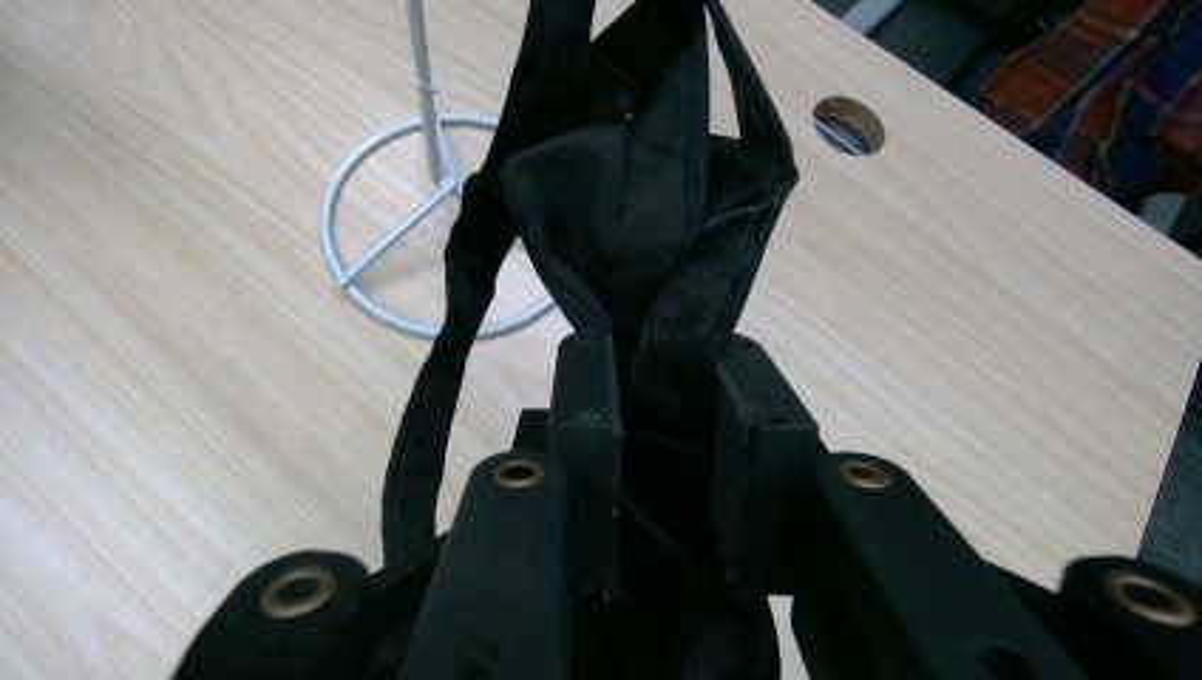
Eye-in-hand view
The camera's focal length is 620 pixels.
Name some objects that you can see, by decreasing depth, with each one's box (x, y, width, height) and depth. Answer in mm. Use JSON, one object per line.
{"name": "plaid cloth", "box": [970, 0, 232, 201], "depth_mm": 829}
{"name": "white wire stand", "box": [320, 0, 233, 337], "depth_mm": 303}

